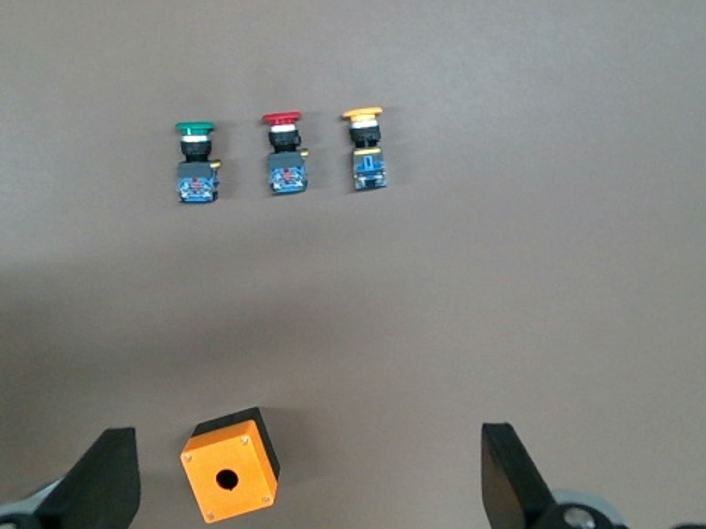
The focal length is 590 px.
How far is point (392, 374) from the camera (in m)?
0.618
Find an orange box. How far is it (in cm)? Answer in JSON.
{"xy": [229, 458], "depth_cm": 56.8}
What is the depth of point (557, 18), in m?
0.570
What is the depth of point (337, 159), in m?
0.590
